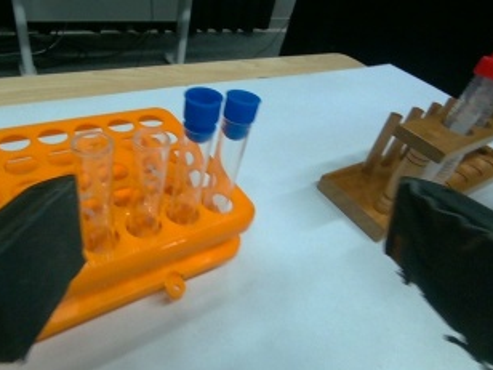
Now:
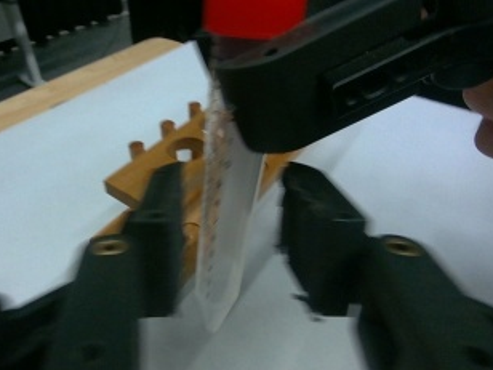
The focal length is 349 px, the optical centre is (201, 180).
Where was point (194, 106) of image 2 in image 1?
[435, 107]
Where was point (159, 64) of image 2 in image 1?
[354, 74]
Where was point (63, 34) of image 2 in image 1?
[210, 32]
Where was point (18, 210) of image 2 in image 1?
[254, 138]
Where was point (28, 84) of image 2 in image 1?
[170, 63]
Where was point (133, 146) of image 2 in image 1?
[395, 115]
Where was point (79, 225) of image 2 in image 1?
[302, 165]
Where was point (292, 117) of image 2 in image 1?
moved
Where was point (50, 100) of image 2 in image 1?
[257, 72]
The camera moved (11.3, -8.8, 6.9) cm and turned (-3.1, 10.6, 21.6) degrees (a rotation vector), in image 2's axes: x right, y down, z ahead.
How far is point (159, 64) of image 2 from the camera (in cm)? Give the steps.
Same point in image 1: (354, 74)
Lens distortion: small
With the camera's turn undone = (354, 74) rotated by (3.1, -10.6, -21.6) degrees = (235, 23)
Parallax in x = 235 − 159 = 76 px
Pixels from centre = 235 − 201 = 34 px
Depth = (focal length × move right − pixels from centre × move ahead) / parallax = (349 × 11.3 − 34 × 6.9) / 76 = (3943.7 − 234.6) / 76 = 3709.1 / 76 = 48.8 cm
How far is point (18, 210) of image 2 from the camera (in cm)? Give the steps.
Same point in image 1: (254, 138)
Lens distortion: small
With the camera's turn undone = (254, 138) rotated by (3.1, -10.6, -21.6) degrees = (168, 115)
Parallax in x = 168 − 18 = 150 px
Pixels from centre = 168 − 201 = -33 px
Depth = (focal length × move right − pixels from centre × move ahead) / parallax = (349 × 11.3 − (-33) × 6.9) / 150 = (3943.7 − (-227.7)) / 150 = 4171.4 / 150 = 27.8 cm
